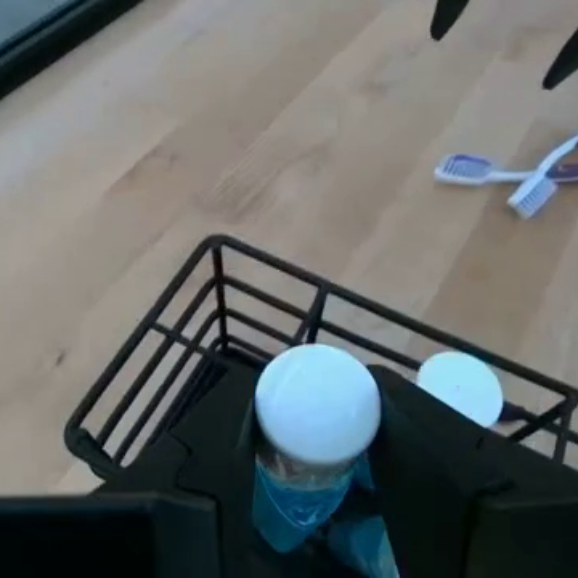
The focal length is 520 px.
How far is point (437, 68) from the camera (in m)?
0.363
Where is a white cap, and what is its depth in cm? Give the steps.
Location: (315, 398)
Opposite edges: (317, 344), (317, 463)
Span in the image = 463 - 344 = 119 px
Actual span ≈ 2.1 cm
Distance from the camera = focal length · actual span / span in the image = 520 · 2.1 / 119 = 9.2 cm
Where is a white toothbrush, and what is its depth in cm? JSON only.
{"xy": [466, 169], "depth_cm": 29.8}
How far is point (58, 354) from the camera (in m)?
0.243
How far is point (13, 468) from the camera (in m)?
0.216
